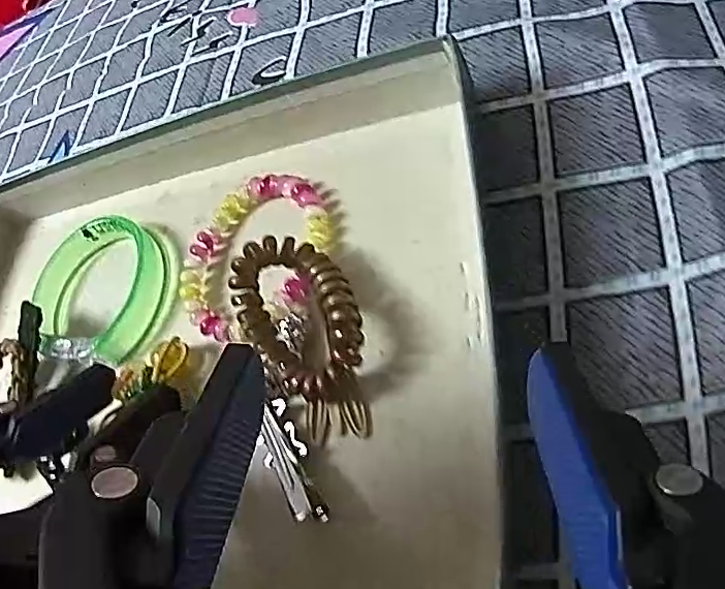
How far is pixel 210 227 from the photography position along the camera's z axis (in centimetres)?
25.9

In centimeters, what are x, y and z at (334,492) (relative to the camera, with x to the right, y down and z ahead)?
(-0.9, 6.4, 19.8)

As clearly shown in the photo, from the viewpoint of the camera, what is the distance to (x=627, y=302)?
0.19 meters

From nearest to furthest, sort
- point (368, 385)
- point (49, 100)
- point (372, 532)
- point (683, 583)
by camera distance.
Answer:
point (683, 583) → point (372, 532) → point (368, 385) → point (49, 100)

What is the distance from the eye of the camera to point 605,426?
9.2 cm

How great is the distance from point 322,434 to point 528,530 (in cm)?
7.4

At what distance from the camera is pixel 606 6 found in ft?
0.77

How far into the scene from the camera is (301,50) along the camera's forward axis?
0.30 meters

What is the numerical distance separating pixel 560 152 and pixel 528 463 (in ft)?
0.37

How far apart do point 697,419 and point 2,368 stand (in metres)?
0.29

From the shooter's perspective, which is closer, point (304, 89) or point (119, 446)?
point (119, 446)

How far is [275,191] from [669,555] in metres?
0.22

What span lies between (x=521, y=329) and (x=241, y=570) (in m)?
0.12

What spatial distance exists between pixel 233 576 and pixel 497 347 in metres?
0.12

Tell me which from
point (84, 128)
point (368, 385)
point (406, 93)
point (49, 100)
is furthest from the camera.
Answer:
point (49, 100)

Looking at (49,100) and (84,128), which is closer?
(84,128)

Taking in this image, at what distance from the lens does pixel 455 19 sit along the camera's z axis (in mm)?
269

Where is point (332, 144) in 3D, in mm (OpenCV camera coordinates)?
(-13, -63, 263)

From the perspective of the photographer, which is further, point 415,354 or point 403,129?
point 403,129

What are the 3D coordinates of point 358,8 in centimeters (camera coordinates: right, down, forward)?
(-0.3, -14.5, 30.1)

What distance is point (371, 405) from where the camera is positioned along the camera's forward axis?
0.677 feet

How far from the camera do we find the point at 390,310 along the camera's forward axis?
21.8 centimetres

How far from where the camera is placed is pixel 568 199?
21.0cm
